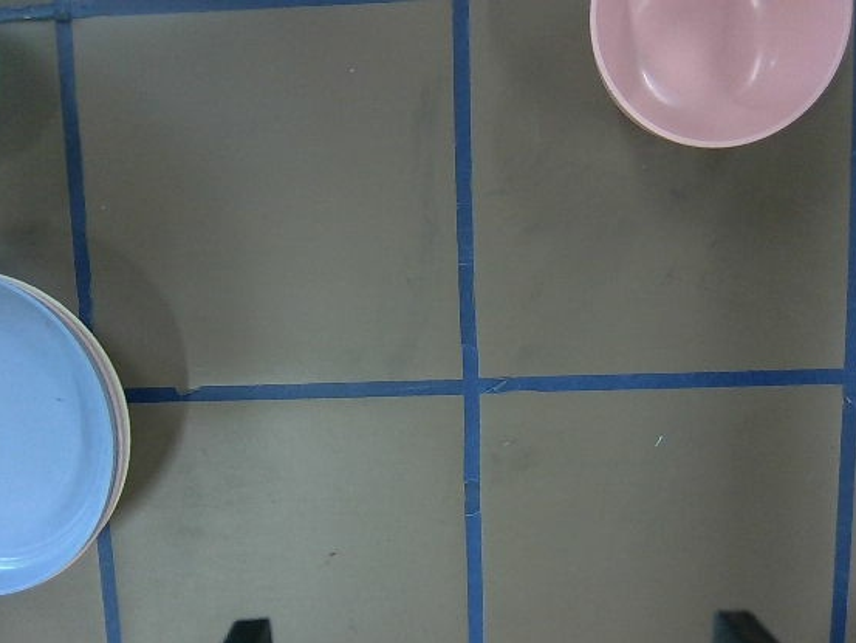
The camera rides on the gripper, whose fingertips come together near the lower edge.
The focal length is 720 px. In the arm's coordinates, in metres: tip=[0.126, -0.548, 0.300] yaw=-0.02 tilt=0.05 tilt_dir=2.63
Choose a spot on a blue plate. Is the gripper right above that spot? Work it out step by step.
Blue plate: at (23, 409)
Going straight down, the gripper lands at: (477, 430)
Offset right in the picture ≈ -0.292 m
Offset up in the picture ≈ 0.018 m
Picture right, in the arm's axes = (cos(yaw), sin(yaw)) = (cos(-0.02), sin(-0.02)) = (1.000, -0.020)
Picture up, in the arm's axes = (-sin(yaw), cos(yaw)) = (0.020, 1.000)
Move = offset right * picture right + offset up * picture up = -0.292 * (1.000, -0.020) + 0.018 * (0.020, 1.000) = (-0.292, 0.024) m
New position = tip + move = (0.126, -0.548) + (-0.292, 0.024) = (-0.166, -0.524) m
Distance to move = sqrt((-0.292)^2 + 0.024^2) = 0.293 m
Lined up (within 0.02 m)? 0.293 >= 0.02, so no
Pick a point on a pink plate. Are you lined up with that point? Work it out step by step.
Pink plate: at (712, 73)
Going straight down, the gripper lands at: (477, 430)
Offset right in the picture ≈ 0.142 m
Offset up in the picture ≈ 0.215 m
Picture right, in the arm's axes = (cos(yaw), sin(yaw)) = (cos(-0.02), sin(-0.02)) = (1.000, -0.020)
Picture up, in the arm's axes = (-sin(yaw), cos(yaw)) = (0.020, 1.000)
Move = offset right * picture right + offset up * picture up = 0.142 * (1.000, -0.020) + 0.215 * (0.020, 1.000) = (0.146, 0.212) m
New position = tip + move = (0.126, -0.548) + (0.146, 0.212) = (0.272, -0.336) m
Distance to move = sqrt(0.146^2 + 0.212^2) = 0.257 m
Lined up (within 0.02 m)? 0.257 >= 0.02, so no
